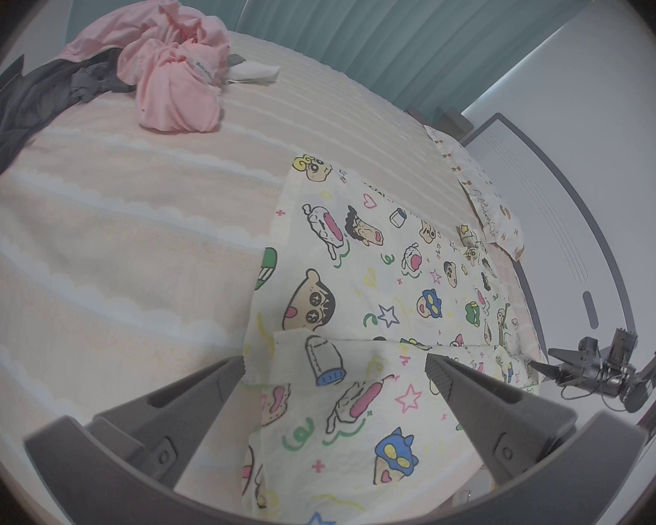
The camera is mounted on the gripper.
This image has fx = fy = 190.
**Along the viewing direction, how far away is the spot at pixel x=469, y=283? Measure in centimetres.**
roughly 30.0 centimeters

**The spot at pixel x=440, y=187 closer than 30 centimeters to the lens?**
no

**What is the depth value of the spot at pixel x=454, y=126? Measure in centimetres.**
roughly 105.4 centimeters

